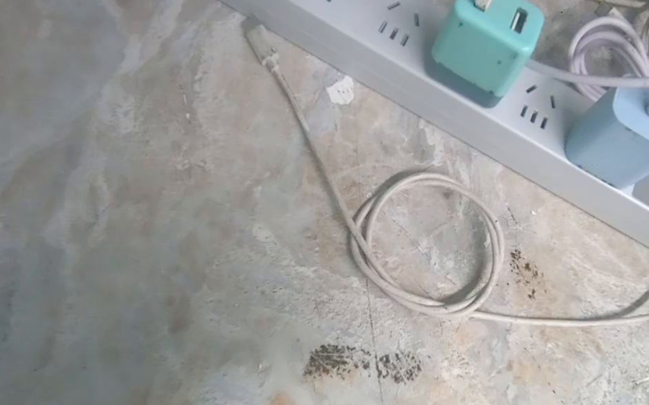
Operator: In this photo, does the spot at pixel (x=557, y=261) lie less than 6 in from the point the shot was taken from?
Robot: No.
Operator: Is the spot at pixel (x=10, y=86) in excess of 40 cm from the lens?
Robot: No.
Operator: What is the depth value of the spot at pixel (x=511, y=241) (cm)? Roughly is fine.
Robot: 25 cm.
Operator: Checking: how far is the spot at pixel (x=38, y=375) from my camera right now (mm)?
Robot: 223 mm.
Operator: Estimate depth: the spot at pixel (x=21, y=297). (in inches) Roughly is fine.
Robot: 9 in.
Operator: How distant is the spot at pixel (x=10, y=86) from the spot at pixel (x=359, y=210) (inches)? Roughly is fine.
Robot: 7 in.
